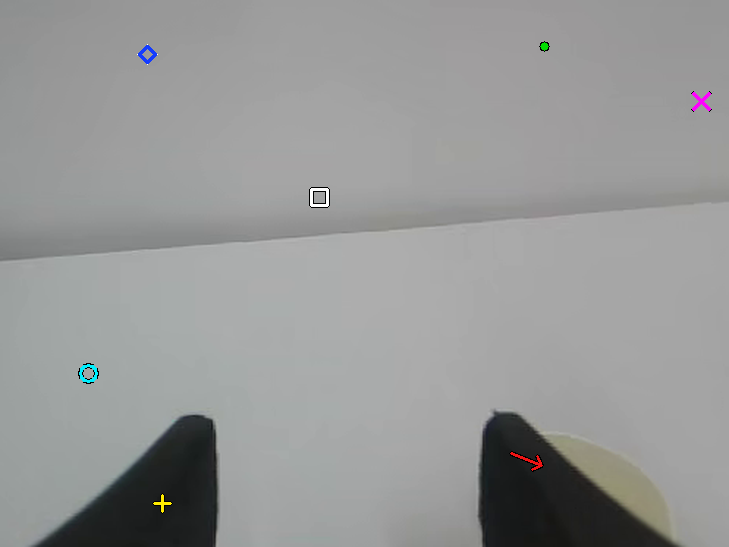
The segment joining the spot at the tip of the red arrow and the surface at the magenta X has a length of fifty-nine centimetres.
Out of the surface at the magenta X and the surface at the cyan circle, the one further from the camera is the surface at the magenta X.
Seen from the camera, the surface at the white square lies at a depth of fifty-eight centimetres.
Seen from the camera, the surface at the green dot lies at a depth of fifty-four centimetres.
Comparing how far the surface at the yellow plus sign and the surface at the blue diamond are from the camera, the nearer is the surface at the yellow plus sign.
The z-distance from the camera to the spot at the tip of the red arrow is ten centimetres.
